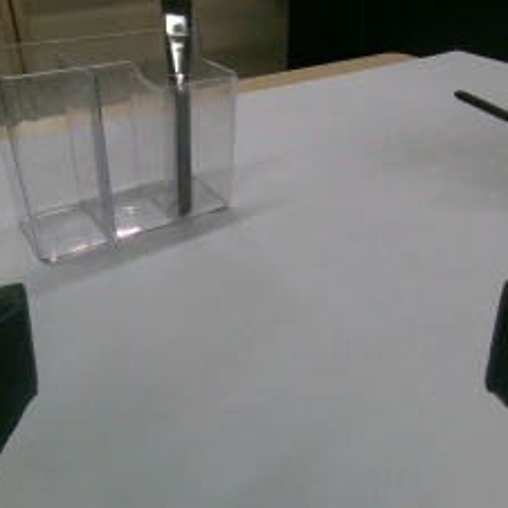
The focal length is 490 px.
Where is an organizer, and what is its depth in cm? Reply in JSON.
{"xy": [79, 93], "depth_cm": 22.9}
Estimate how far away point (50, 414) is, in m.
0.193
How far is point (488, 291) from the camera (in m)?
0.257
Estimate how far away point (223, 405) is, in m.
0.198
